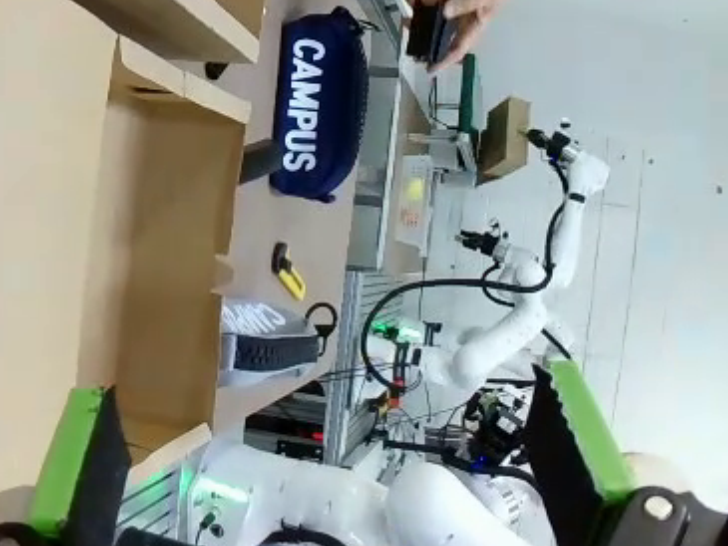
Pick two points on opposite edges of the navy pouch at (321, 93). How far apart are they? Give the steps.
Physical span ~ 21.4 cm
Endpoints: (312, 199), (329, 12)
Apparent span = sqrt((329 - 312)**2 + (199 - 12)**2) = 188 px
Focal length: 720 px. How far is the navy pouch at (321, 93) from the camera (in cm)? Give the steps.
Depth = focal length * physical span / apparent span = 720 * 21.4 / 188 = 82.0 cm
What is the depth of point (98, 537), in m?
0.108
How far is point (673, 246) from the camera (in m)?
3.094
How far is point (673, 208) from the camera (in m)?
3.113
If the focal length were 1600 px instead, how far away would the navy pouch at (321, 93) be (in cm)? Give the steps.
Depth = focal length * physical span / apparent span = 1600 * 21.4 / 188 = 182.1 cm
